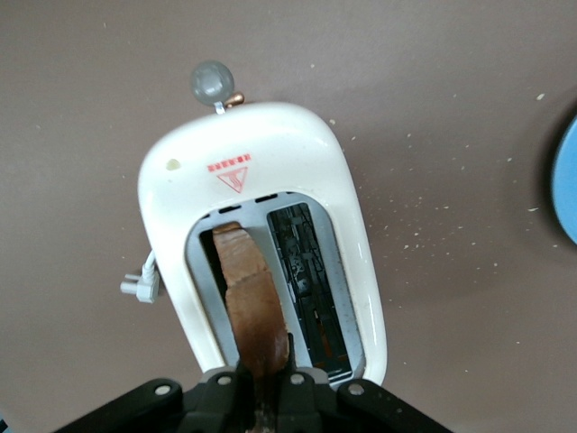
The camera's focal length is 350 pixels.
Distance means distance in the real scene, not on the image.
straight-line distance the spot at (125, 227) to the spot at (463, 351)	417 mm
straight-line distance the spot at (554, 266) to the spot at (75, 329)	563 mm
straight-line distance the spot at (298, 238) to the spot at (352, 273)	37 mm
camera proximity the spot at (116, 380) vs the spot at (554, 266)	The spot at (554, 266)
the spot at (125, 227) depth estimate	387 mm
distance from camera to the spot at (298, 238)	204 mm
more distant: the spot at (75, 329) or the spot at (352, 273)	The spot at (75, 329)
